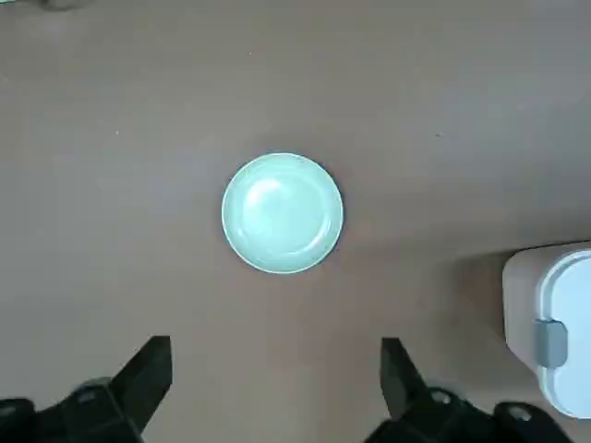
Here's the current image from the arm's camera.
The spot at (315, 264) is 2.5 cm above the table.
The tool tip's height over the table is 46.5 cm.
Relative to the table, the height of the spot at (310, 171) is 1.6 cm.
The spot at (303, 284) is 0.0 cm above the table.
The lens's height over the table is 61.4 cm.
